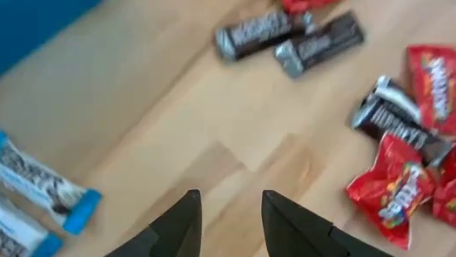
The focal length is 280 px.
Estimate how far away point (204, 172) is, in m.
0.23
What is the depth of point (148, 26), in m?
0.23
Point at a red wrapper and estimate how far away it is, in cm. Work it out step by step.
Pixel: (443, 67)
Endpoints: (440, 46), (451, 134)
Size in the image = √((451 − 440)² + (134 − 46)²) = 89 px
Physical size ≈ 8.3 cm
Depth = focal length × physical size ÷ size in the image = 280 × 8.3 ÷ 89 = 26.1 cm
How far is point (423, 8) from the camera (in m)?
0.27
